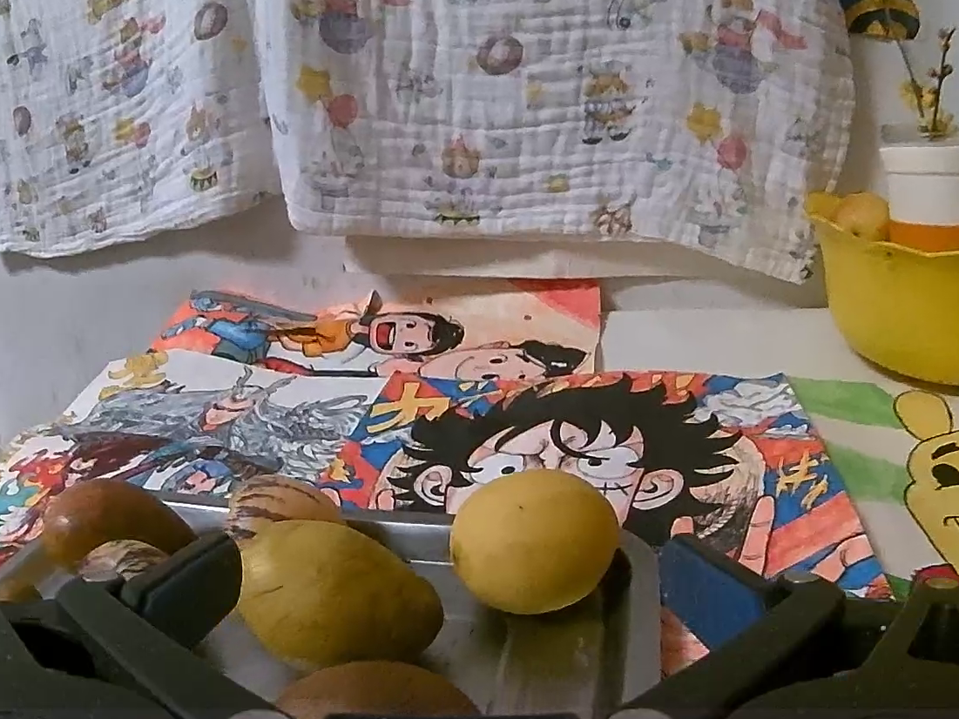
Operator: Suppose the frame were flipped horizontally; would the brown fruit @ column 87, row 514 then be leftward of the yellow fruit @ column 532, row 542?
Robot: no
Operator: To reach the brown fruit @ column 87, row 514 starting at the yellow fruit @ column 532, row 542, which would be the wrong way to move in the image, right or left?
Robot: right
